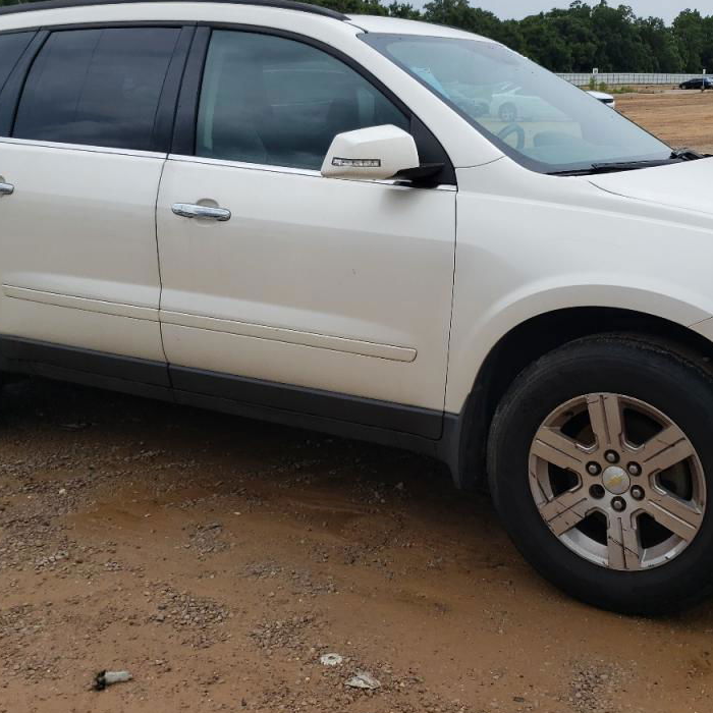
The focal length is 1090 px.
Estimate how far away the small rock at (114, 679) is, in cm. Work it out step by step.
Opposite edges: (92, 687), (131, 674)
True size ≈ 11.4 cm
Size in the image = √((131 - 92)² + (687 - 674)²) = 41 px
Depth = focal length · true size / size in the image = 1090 · 11.4 / 41 = 303.1 cm
